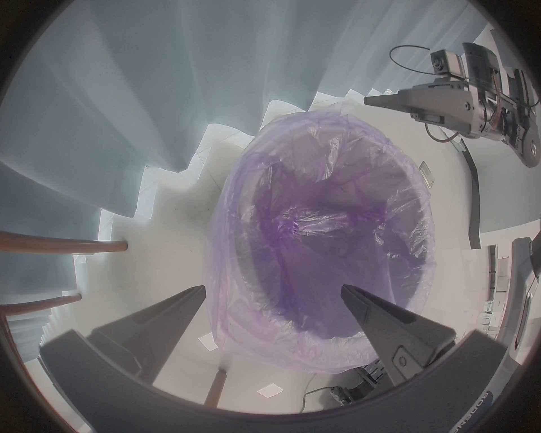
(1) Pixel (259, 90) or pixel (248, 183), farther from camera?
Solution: Pixel (259, 90).
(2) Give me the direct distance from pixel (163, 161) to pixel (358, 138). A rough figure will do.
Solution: 35 cm.
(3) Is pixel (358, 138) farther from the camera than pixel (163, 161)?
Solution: No.
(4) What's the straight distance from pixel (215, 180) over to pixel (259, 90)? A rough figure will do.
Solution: 23 cm.
